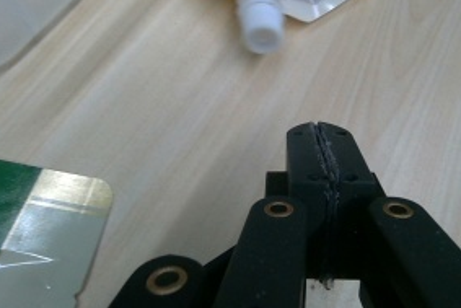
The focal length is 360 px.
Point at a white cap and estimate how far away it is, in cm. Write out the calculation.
Position in the image: (259, 12)
Endpoints: (241, 22), (282, 22)
Size in pixels = 282 - 241 = 41 px
True size ≈ 1.9 cm
Distance = focal length * true size / size in pixels = 360 * 1.9 / 41 = 16.7 cm
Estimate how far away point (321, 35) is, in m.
0.185
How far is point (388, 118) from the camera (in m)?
0.172
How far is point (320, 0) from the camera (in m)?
0.193
